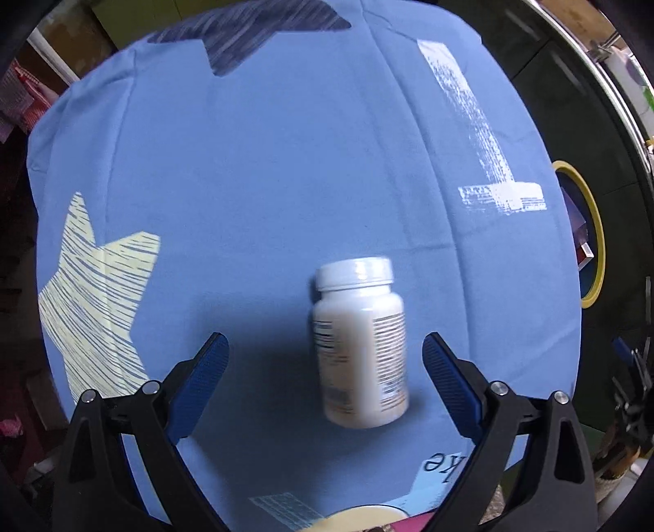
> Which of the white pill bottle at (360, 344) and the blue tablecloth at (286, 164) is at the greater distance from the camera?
Of the white pill bottle at (360, 344) and the blue tablecloth at (286, 164), the one farther from the camera is the blue tablecloth.
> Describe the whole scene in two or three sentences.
A white plastic bottle with a screw cap lies on a blue cloth-covered surface printed with stars and other designs. The two black gripper fingers with blue pads reach in from the bottom of the view, on either side of the bottle. Dark cabinet fronts and a yellow-rimmed container can be seen to the right, with assorted clutter around the edges.
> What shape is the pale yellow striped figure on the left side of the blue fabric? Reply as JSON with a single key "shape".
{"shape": "star"}
